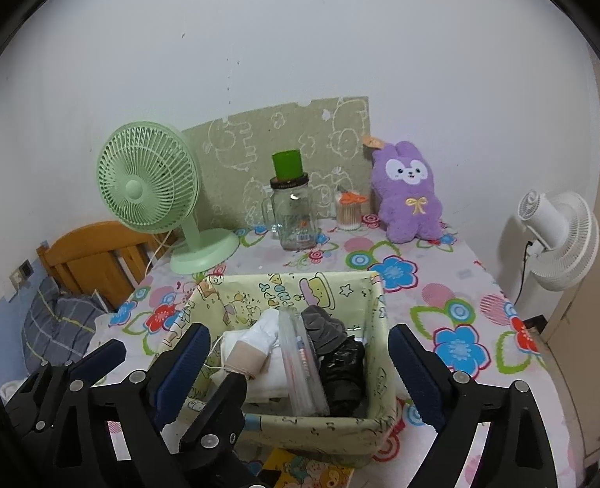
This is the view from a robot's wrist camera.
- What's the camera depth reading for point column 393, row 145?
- About 47.3 cm
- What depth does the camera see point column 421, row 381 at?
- About 7.1 cm
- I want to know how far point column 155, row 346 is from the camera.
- About 29.8 cm
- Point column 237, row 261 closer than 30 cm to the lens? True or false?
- False
